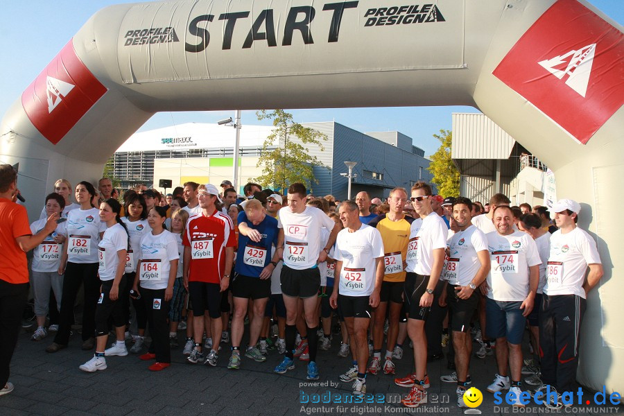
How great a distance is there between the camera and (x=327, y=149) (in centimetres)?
3794

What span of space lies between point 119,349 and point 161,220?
4.97 feet

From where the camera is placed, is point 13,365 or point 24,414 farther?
point 13,365

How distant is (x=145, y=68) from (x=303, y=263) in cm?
338

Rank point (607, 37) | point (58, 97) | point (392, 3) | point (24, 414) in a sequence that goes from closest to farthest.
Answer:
point (24, 414) < point (607, 37) < point (392, 3) < point (58, 97)

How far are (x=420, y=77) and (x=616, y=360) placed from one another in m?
3.25

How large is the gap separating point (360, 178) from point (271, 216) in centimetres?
3946

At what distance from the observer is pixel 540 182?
13586 millimetres

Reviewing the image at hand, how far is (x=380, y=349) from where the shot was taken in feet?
15.0

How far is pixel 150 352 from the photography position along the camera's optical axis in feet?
15.4

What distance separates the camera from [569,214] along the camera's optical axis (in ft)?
12.9

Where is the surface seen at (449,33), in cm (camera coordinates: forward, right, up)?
(450, 143, 181)

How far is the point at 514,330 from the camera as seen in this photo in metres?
3.92

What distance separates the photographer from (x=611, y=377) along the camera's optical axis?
3736 mm

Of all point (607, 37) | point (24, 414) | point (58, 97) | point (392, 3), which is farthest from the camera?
point (58, 97)

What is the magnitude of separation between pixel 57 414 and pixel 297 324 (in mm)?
2416

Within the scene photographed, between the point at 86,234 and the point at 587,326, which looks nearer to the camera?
the point at 587,326

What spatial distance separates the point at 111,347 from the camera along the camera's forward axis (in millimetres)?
4879

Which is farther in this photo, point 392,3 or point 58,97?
point 58,97

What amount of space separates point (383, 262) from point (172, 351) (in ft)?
8.83

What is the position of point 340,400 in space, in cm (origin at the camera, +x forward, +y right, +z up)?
(377, 24, -167)

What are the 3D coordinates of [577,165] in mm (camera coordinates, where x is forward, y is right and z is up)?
(4117, 2519, 405)

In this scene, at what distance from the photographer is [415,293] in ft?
13.1
